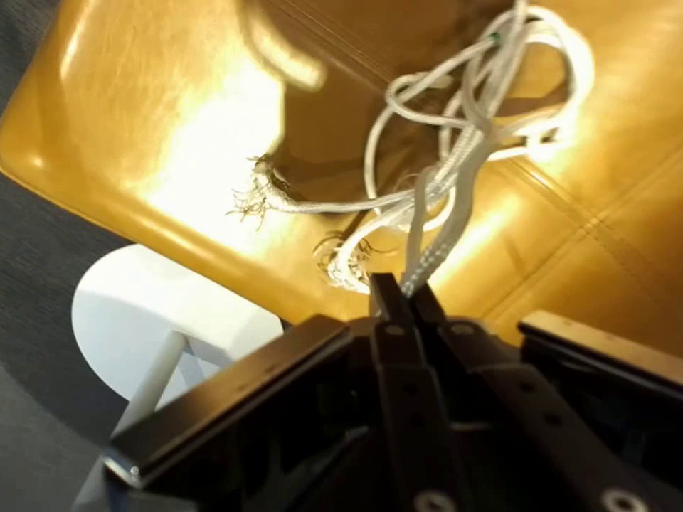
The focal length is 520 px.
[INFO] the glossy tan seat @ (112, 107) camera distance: 37.6 cm
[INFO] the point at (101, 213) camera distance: 40.4 cm
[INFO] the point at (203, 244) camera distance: 41.8 cm
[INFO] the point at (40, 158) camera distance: 38.8 cm
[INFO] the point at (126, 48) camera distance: 36.1 cm
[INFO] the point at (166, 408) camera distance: 9.7 cm
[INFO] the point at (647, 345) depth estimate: 31.7 cm
